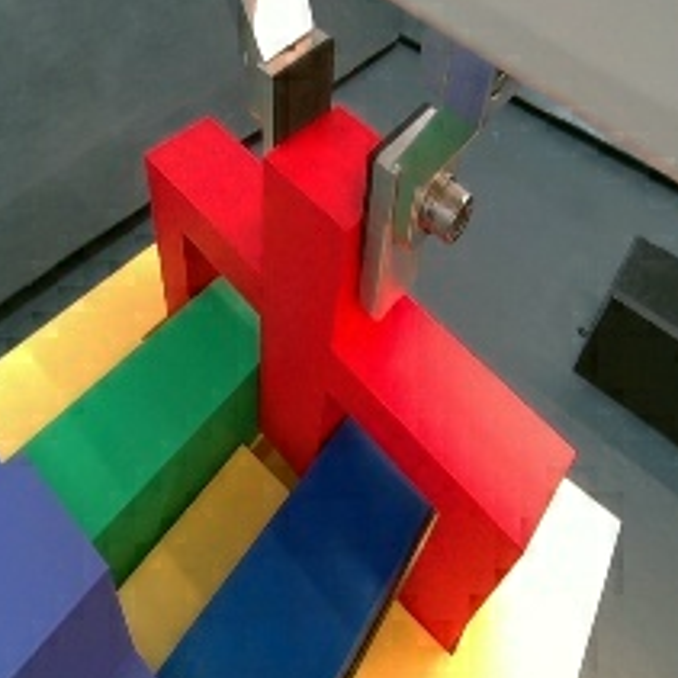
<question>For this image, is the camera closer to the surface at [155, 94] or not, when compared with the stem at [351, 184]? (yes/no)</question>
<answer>no</answer>
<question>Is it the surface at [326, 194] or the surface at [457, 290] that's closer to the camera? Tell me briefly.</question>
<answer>the surface at [326, 194]</answer>
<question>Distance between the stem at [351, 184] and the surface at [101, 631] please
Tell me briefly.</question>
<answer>94 millimeters</answer>
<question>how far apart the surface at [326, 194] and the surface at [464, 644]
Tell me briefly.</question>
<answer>It comes to 123 millimeters.</answer>
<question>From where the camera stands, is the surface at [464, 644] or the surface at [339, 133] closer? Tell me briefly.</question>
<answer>That's the surface at [339, 133].</answer>
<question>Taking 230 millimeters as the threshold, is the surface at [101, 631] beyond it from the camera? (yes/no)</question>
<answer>no</answer>
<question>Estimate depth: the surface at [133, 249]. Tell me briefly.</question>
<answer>Approximately 331 millimeters.</answer>
